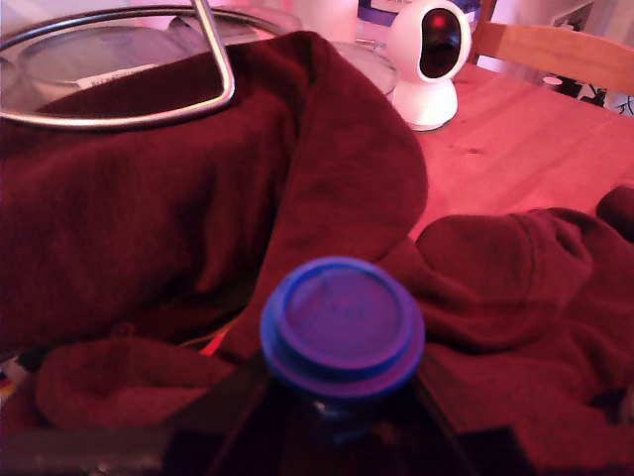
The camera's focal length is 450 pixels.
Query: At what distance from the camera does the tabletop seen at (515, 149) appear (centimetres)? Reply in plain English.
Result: 45.3 cm from the camera.
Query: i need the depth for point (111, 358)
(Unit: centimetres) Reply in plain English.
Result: Point (111, 358) sits about 17.7 cm away.
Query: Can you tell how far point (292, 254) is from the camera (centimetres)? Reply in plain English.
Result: It's roughly 23.5 cm from the lens.
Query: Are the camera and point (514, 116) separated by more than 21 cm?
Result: Yes.
